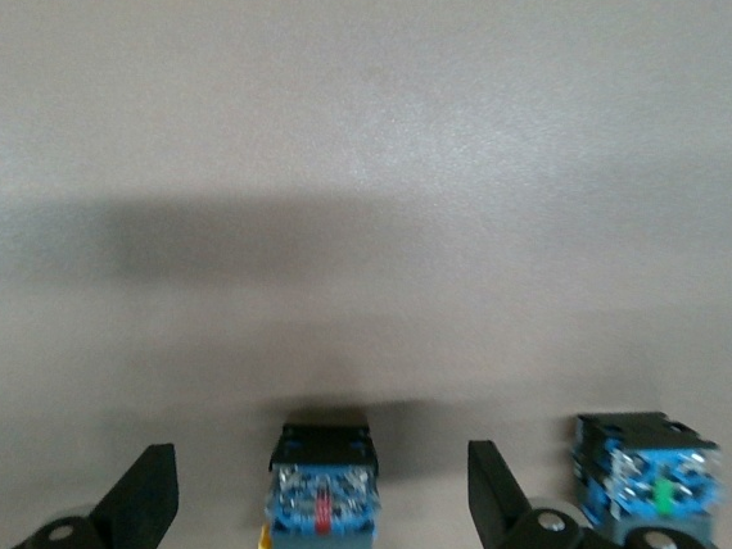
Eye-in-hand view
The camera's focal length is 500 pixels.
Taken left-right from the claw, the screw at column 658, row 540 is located 6.8 cm right.
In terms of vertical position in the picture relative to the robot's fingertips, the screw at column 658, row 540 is further down.
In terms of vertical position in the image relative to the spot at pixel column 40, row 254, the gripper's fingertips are further down.
